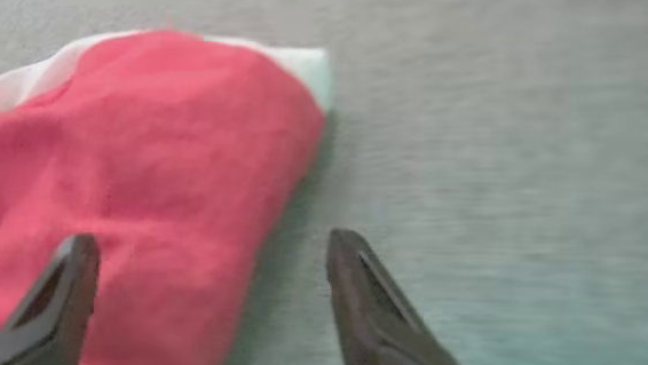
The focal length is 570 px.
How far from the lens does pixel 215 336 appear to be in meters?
0.112

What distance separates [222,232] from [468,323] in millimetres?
53

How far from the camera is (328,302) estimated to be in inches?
5.13

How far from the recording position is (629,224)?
0.126m

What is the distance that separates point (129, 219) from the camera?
11.0cm

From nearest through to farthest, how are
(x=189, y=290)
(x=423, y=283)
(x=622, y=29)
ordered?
1. (x=189, y=290)
2. (x=423, y=283)
3. (x=622, y=29)

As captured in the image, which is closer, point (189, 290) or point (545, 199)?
point (189, 290)

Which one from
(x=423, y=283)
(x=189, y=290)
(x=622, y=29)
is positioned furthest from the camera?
(x=622, y=29)

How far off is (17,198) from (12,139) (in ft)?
0.045

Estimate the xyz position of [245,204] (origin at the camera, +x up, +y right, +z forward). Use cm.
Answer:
(-0.5, -1.6, 11.8)

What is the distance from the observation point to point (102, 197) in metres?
0.109

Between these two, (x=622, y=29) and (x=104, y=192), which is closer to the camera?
(x=104, y=192)

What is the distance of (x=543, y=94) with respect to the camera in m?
0.150

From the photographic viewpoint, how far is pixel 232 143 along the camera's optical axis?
4.69 inches

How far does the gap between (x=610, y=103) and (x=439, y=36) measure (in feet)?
0.159

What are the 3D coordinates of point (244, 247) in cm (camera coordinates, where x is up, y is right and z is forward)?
(-1.4, -1.6, 11.7)

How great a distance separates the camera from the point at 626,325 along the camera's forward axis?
11.5 cm

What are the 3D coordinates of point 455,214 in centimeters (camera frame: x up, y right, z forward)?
(-0.7, 2.9, 13.5)

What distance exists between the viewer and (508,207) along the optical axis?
13.4 cm

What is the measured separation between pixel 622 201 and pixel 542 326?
0.106ft

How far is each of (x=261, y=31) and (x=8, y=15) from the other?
0.552 feet

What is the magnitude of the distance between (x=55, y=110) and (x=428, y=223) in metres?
0.086
